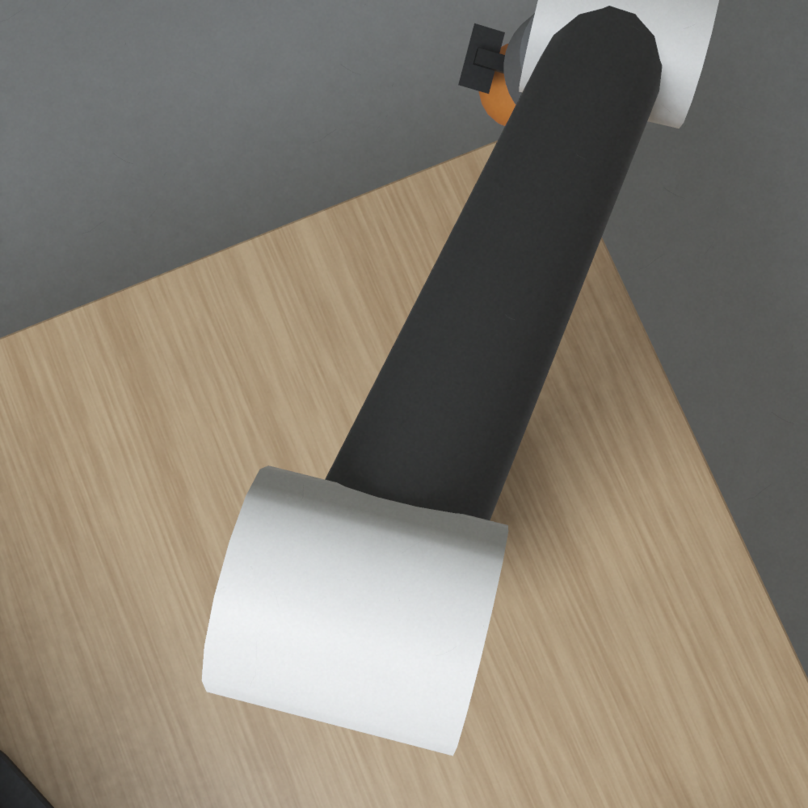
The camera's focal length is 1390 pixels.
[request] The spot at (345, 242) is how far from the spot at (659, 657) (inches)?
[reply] 15.4
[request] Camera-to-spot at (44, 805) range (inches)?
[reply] 38.6
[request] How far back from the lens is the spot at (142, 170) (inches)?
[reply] 77.7
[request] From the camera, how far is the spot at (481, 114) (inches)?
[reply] 78.2
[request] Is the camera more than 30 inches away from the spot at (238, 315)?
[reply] yes
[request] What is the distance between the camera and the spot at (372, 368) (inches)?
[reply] 41.4
